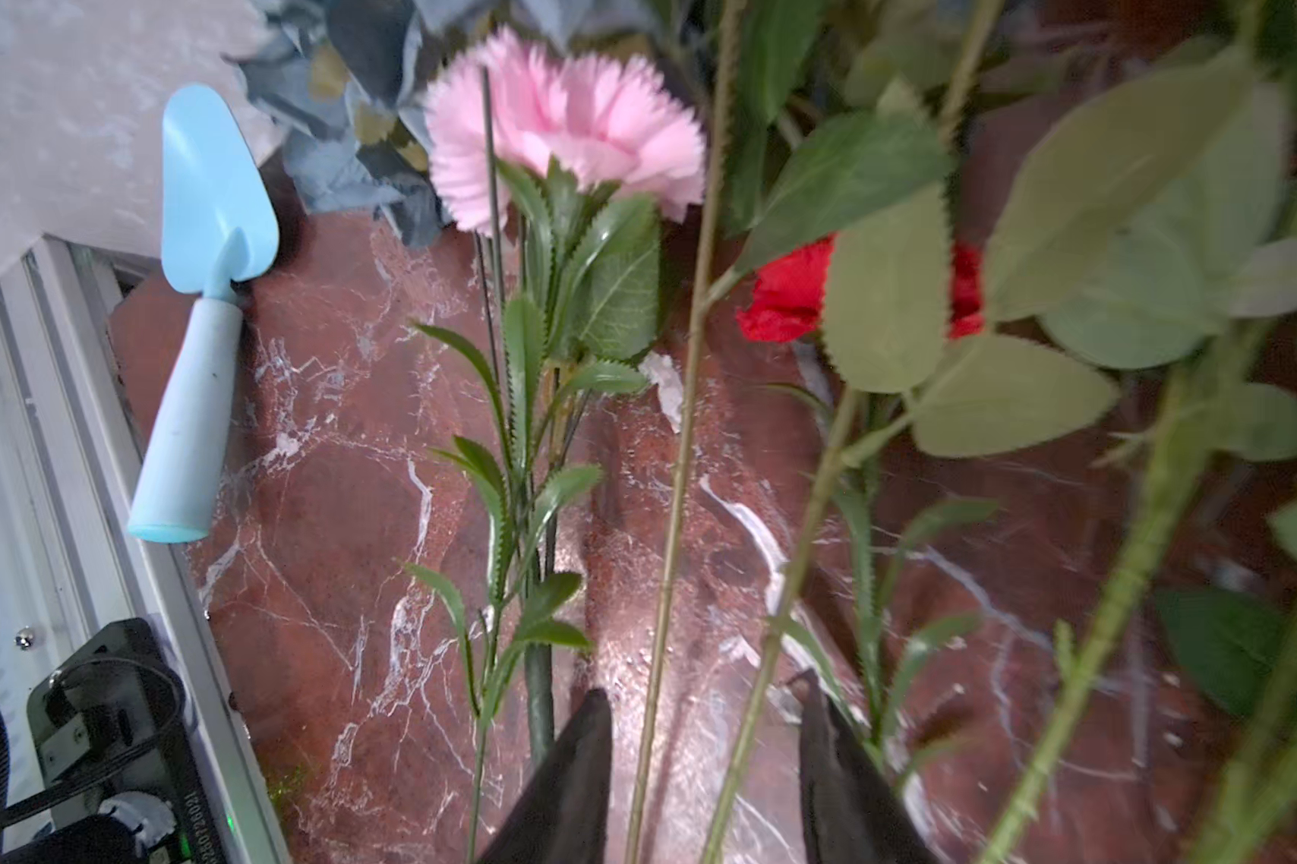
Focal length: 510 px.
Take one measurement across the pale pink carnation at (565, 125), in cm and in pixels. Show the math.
Actual span ≈ 6.9 cm
Edge pixels: (430, 136), (695, 115)
Span in pixels = √((695 - 430)² + (136 - 115)²) = 266 px
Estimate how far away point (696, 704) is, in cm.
18.1
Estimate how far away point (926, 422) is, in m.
0.131
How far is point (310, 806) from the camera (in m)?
0.213
